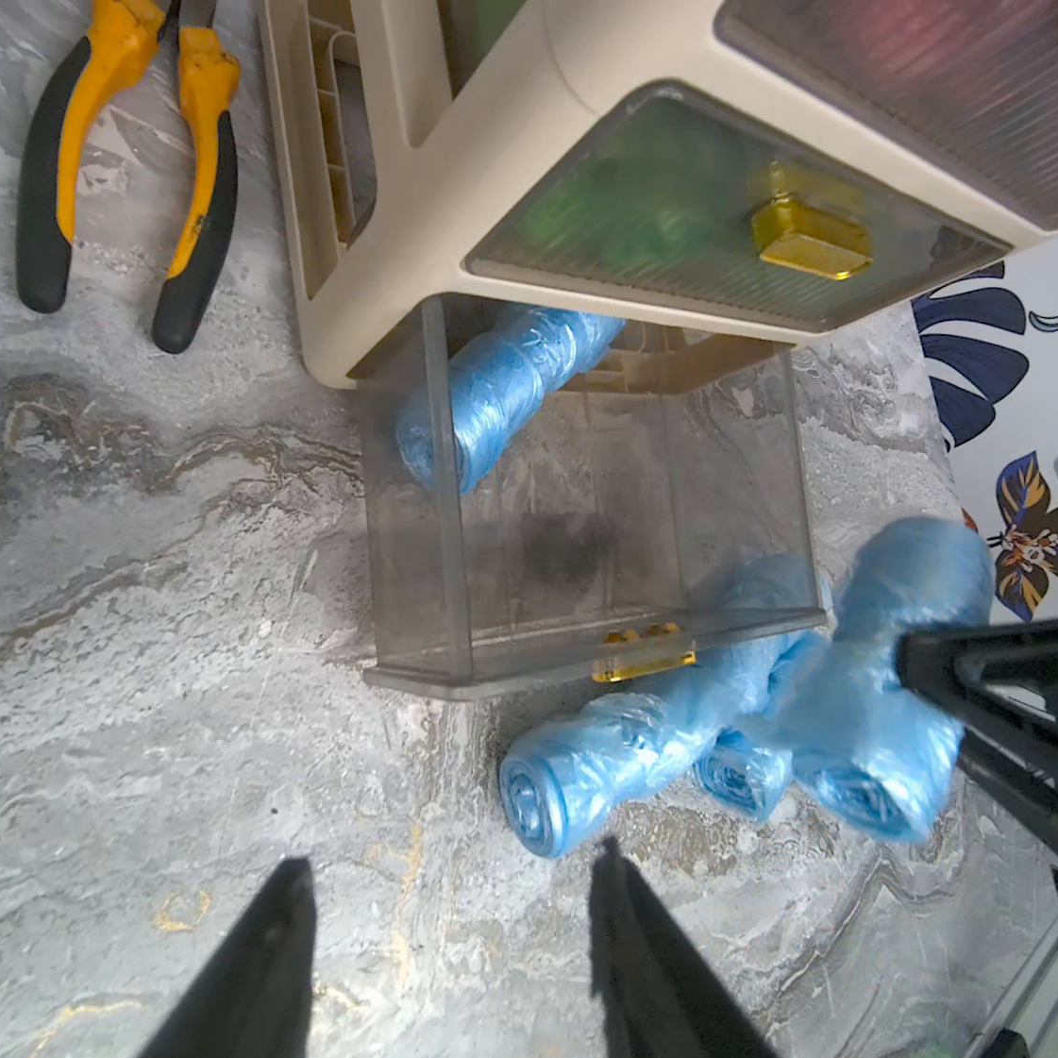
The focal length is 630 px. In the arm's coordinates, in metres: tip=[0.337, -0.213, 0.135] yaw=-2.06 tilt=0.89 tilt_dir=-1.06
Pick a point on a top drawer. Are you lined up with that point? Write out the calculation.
Top drawer: pixel (1039, 98)
Spot straight below the gripper: (238, 801)
Gap right in the picture ≈ 0.097 m
Gap up in the picture ≈ 0.137 m
Picture right, in the arm's axes = (cos(yaw), sin(yaw)) = (cos(-2.06), sin(-2.06)) = (-0.470, -0.883)
Picture up, in the arm's axes = (-sin(yaw), cos(yaw)) = (0.883, -0.470)
Move = gap right · picture right + gap up · picture up = 0.097 · (-0.470, -0.883) + 0.137 · (0.883, -0.470) = (0.075, -0.150) m
Goal = tip + move = (0.337, -0.213) + (0.075, -0.150) = (0.412, -0.363) m
Distance to move = √(0.075² + (-0.150)²) = 0.168 m
Lined up (within 0.02 m)? 0.168 ≥ 0.02, so no
